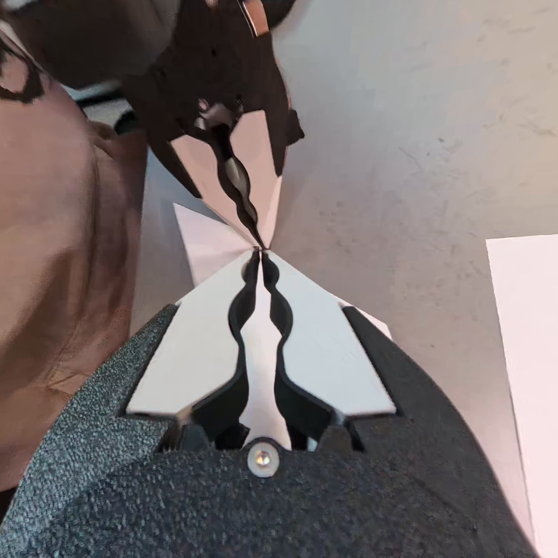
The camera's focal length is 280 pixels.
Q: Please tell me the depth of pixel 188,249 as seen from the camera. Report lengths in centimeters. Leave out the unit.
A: 24.2
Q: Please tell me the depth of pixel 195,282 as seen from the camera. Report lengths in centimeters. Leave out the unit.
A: 23.7
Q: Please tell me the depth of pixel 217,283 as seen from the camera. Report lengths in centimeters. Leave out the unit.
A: 10.8
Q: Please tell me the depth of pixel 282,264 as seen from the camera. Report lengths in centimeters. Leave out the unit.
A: 12.2
